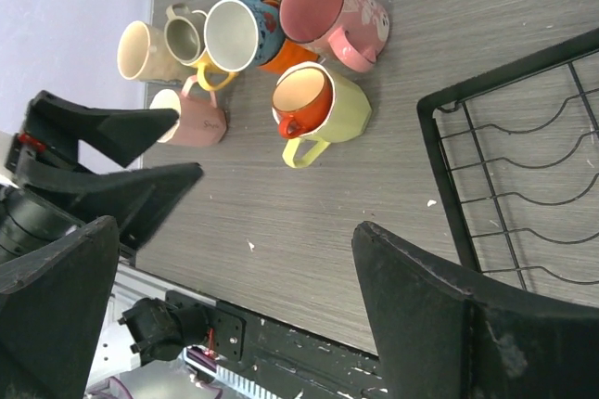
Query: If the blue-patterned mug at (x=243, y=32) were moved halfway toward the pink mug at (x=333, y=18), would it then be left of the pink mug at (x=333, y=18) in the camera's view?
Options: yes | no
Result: yes
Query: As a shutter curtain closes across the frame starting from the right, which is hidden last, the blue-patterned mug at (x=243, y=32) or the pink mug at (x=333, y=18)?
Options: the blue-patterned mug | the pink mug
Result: the blue-patterned mug
